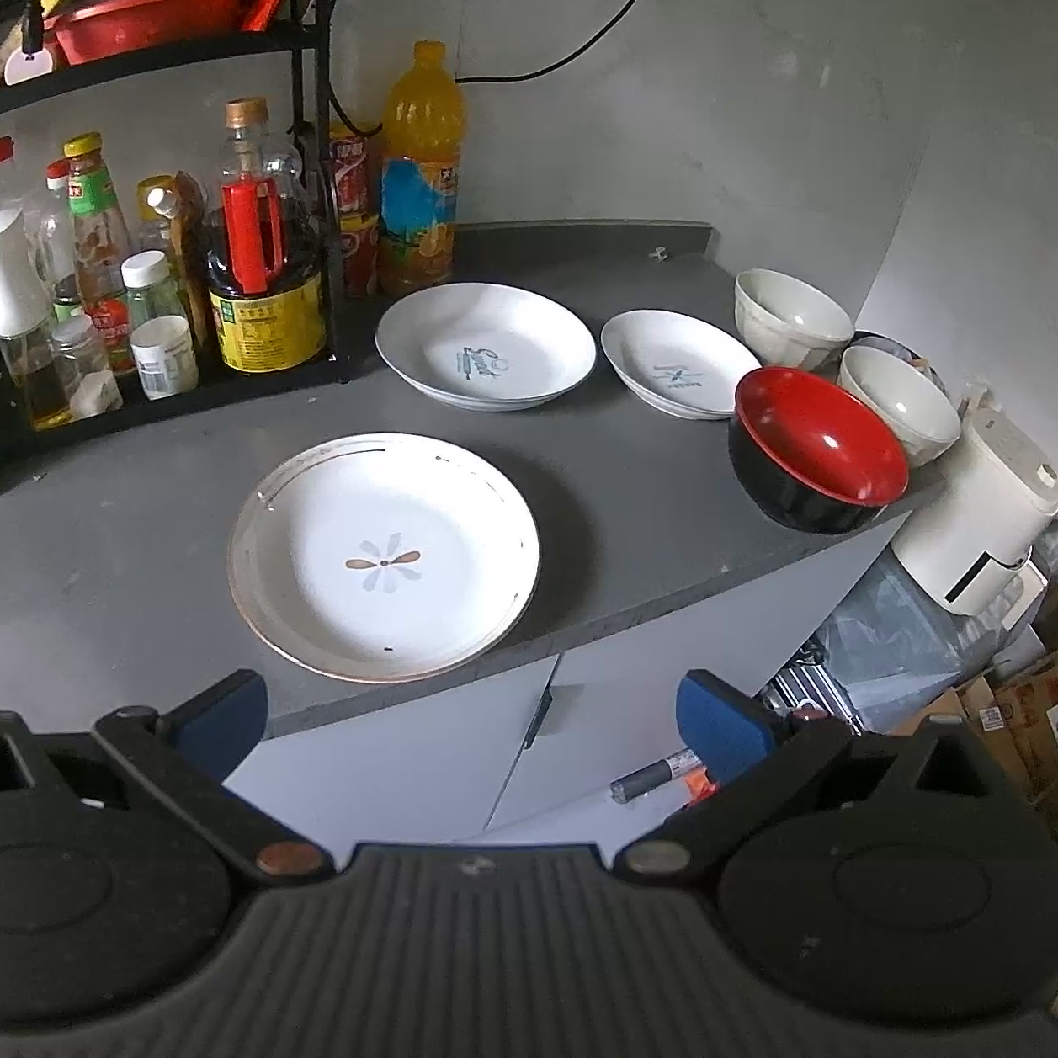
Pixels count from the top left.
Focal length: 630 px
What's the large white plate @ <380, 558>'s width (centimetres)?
around 19.6 centimetres

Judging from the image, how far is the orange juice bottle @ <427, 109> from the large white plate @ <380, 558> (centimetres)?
around 41.9 centimetres

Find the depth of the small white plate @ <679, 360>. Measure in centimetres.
around 60.6 centimetres

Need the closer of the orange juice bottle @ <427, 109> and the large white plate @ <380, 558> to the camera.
the large white plate

